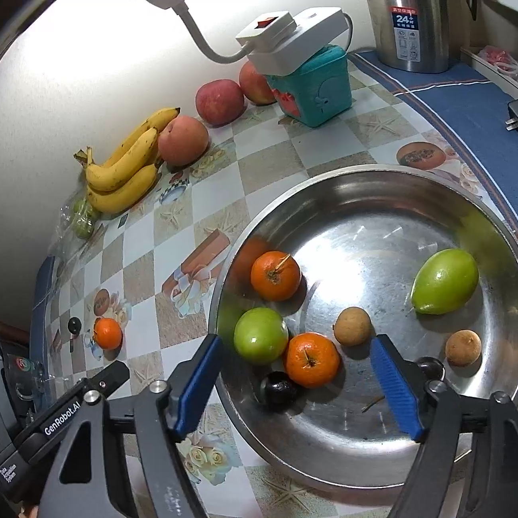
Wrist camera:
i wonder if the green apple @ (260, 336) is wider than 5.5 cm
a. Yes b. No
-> b
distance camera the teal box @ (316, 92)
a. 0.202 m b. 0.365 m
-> a
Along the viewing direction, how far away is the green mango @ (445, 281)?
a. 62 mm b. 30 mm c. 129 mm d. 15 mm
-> c
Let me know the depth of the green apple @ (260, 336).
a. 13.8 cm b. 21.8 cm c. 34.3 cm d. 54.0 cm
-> a
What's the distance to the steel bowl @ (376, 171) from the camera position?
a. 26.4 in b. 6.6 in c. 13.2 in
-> b
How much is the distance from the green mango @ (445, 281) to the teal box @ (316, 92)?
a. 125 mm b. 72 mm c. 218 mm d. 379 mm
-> c
